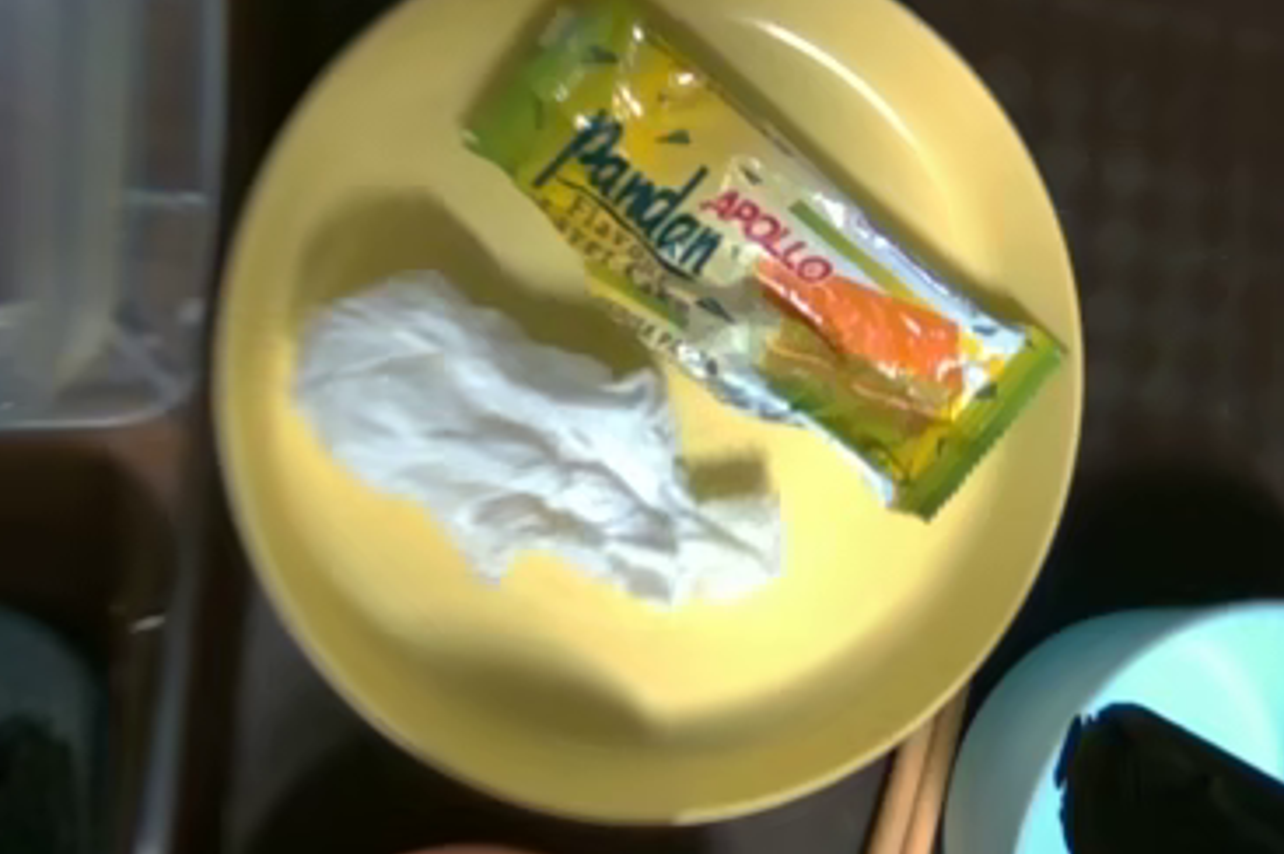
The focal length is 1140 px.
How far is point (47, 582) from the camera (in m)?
0.229
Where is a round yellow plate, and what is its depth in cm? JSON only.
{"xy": [621, 712], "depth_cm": 25.0}
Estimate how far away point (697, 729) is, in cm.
25.2
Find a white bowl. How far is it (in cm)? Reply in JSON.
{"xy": [1282, 680], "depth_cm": 26.8}
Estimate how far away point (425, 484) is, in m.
0.222
